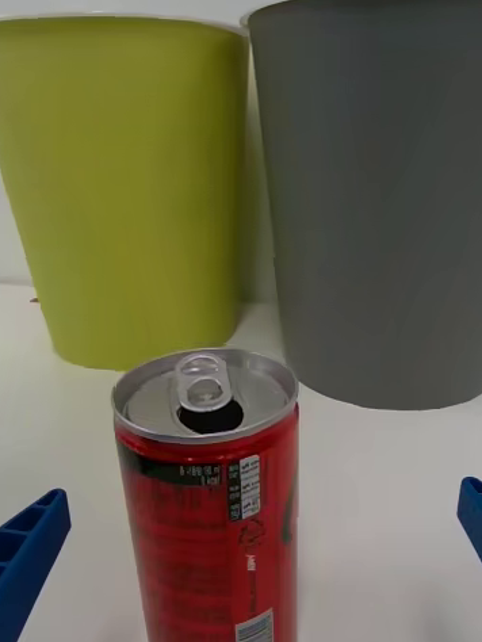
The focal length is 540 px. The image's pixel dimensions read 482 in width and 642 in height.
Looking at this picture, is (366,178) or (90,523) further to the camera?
(366,178)

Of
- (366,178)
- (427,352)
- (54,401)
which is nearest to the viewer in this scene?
(366,178)

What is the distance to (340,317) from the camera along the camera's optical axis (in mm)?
323

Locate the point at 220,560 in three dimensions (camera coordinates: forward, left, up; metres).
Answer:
(0.138, 0.006, -0.063)

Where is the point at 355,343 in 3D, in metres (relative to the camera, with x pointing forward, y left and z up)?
(0.324, -0.070, -0.014)

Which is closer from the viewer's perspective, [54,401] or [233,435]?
[233,435]

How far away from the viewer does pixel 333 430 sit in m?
0.315

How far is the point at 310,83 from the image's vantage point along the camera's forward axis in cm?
27.6

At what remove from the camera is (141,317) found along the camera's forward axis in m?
0.393

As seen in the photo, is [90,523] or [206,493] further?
[90,523]

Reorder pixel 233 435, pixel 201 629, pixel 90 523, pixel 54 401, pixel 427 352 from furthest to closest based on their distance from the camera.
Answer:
pixel 54 401 → pixel 427 352 → pixel 90 523 → pixel 201 629 → pixel 233 435

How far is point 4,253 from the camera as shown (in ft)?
2.042

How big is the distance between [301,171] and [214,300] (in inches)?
5.71

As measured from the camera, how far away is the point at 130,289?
1.253 feet

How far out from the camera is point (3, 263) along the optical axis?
62.8 cm

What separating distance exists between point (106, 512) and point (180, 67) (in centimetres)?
25.7

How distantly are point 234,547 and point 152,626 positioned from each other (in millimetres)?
48

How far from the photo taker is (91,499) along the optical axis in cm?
26.5

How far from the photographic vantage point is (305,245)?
12.62 inches

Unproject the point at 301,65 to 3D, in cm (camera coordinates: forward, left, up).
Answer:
(27.6, -3.1, 13.0)

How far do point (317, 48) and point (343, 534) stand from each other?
0.232 metres

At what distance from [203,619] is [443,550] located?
12.4 centimetres

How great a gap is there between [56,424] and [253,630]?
0.221m
